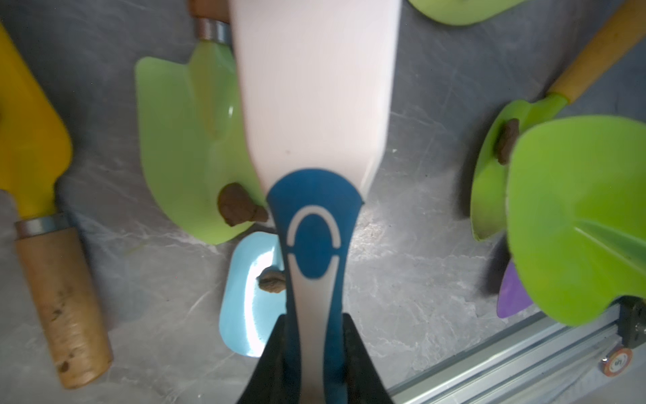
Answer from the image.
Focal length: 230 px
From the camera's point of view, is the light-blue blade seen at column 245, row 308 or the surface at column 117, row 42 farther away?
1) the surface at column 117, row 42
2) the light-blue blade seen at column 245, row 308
2)
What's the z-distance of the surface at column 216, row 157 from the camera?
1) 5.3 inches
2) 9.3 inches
1)
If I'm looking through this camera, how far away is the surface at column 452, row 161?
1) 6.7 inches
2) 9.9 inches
1)
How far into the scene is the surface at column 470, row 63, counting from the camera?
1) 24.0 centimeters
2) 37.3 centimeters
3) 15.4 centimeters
3)
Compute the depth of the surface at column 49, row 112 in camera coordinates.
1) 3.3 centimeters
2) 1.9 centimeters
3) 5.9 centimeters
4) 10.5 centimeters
4)
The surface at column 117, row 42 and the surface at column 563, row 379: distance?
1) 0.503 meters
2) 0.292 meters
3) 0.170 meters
1)
